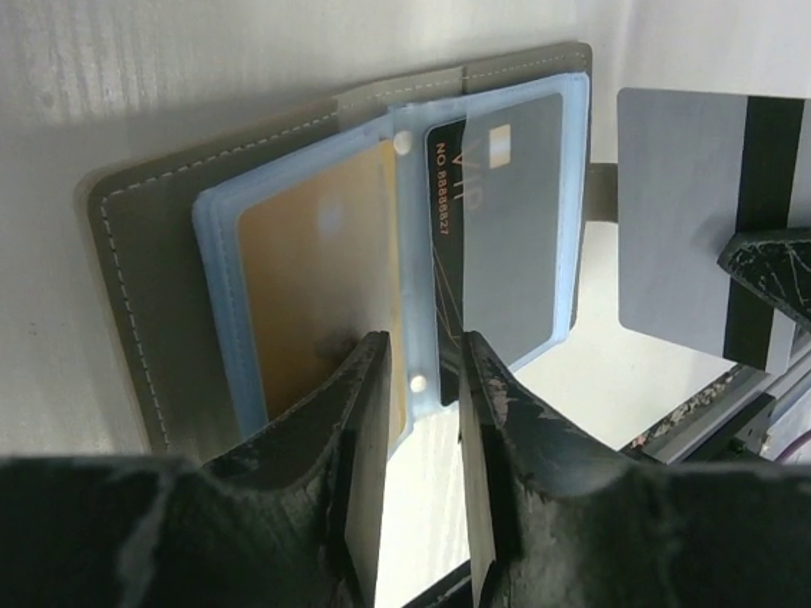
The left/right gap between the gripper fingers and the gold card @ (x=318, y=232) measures 0.020 m left.
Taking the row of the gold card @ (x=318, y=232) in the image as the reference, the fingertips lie below it.
